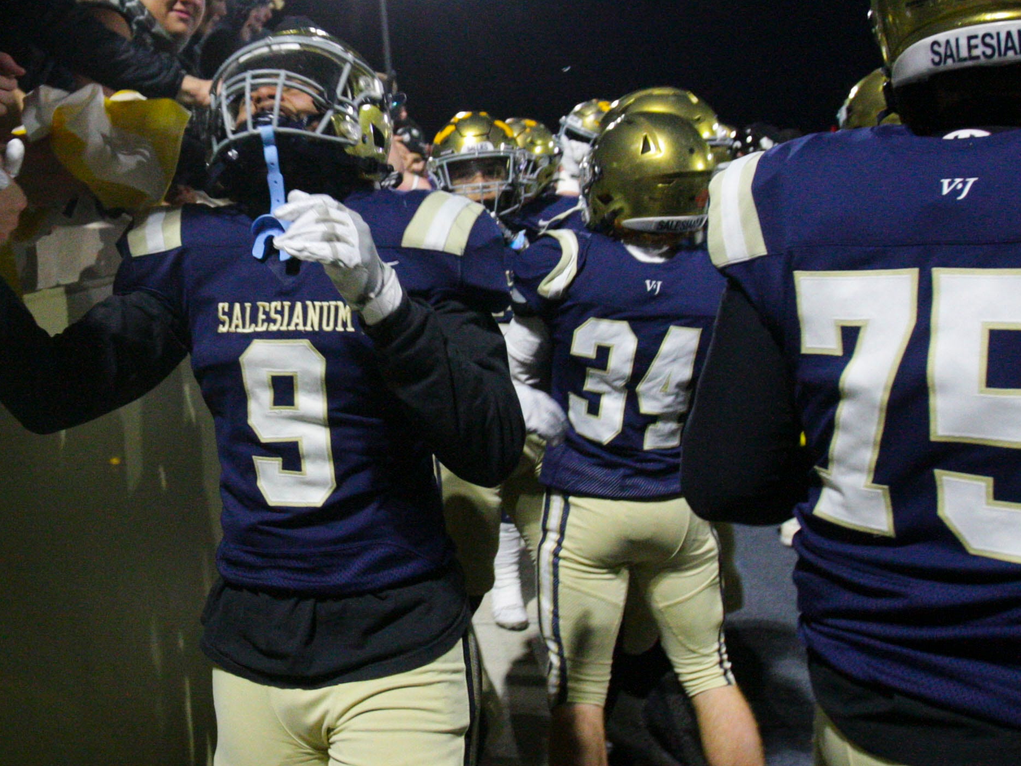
The camera is separated from the white football glove at <340, 252> by 40.3 inches.
Relative to the black undershirt sleeve at <743, 424>, the gold helmet with navy facemask at <297, 79> is further back by 7.9 inches.
The z-distance from the camera to the spot at pixel <660, 531> is 69.5 inches.
